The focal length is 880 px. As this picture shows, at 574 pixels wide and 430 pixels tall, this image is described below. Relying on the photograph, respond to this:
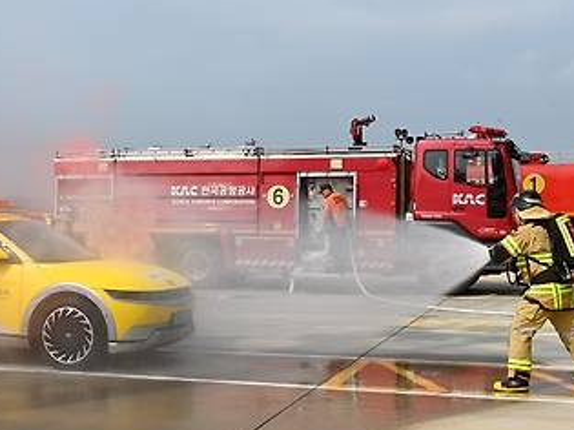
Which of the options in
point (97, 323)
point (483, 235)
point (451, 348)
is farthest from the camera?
point (483, 235)

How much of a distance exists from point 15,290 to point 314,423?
331 cm

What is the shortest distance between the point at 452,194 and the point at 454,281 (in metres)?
1.87

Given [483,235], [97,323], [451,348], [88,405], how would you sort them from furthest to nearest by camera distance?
[483,235]
[451,348]
[97,323]
[88,405]

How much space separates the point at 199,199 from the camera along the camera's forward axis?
17677 mm

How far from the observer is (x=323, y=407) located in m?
6.74

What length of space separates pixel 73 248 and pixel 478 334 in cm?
515

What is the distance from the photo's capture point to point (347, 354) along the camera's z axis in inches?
367

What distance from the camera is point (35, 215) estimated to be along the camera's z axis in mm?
9696

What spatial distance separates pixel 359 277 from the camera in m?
16.8

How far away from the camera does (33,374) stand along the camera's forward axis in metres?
7.84

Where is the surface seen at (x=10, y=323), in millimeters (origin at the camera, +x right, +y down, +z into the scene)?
(-2567, 1005, 7997)

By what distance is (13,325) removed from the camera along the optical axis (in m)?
7.99

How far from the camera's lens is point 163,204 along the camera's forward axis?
1784 centimetres

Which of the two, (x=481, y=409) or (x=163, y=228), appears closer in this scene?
(x=481, y=409)

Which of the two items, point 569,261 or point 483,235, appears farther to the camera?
point 483,235

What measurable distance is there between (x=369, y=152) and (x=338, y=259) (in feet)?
7.00

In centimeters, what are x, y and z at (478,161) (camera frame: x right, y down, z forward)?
(346, -97, 1650)

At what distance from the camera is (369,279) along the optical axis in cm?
1717

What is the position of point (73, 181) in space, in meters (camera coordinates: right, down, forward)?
(-4.47, -0.71, 18.26)

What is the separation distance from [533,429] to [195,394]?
2577 mm

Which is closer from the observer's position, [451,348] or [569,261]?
[569,261]

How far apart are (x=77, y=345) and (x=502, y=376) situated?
3895 millimetres
